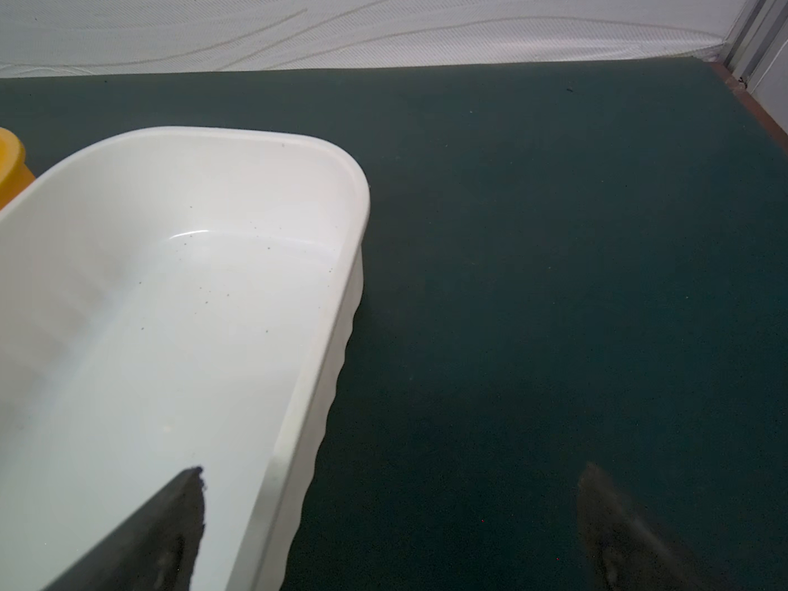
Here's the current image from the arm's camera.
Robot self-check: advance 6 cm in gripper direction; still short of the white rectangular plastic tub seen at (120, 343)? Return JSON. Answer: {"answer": true}
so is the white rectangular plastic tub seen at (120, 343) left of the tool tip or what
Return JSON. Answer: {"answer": true}
